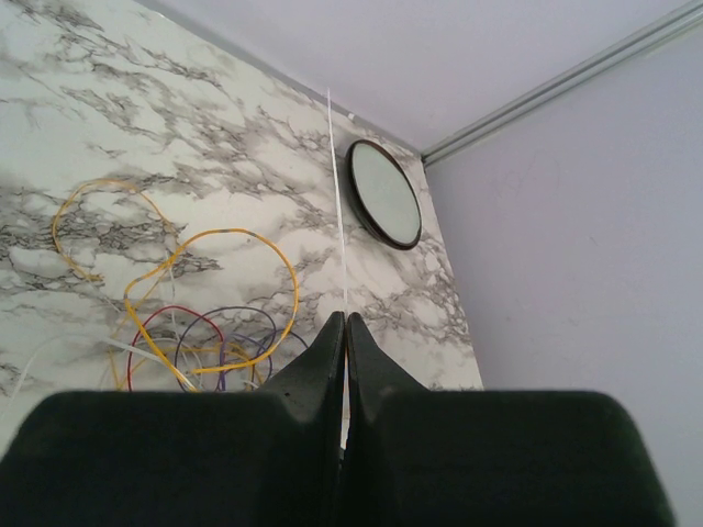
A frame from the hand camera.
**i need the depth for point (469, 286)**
Estimated at 95.3 centimeters.

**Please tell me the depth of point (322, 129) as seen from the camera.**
Estimated at 70.4 centimeters.

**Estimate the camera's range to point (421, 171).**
Estimated at 95.7 centimeters.

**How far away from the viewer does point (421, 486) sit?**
Depth: 2.9 centimeters.

